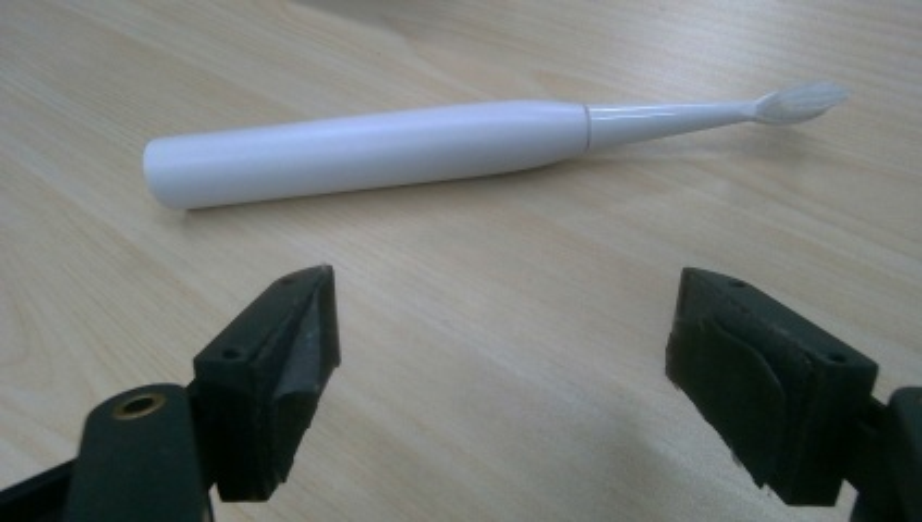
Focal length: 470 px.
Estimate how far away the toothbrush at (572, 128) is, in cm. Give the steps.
Physical size ≈ 24.0 cm
Edges: (144, 177), (839, 98)
Size in the image = sqrt((839 - 144)^2 + (177 - 98)^2) = 699 px
Distance = focal length * physical size / size in the image = 470 * 24.0 / 699 = 16.1 cm
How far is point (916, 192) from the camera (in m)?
0.152
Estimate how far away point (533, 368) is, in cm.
13.4
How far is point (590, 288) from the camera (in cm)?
14.6
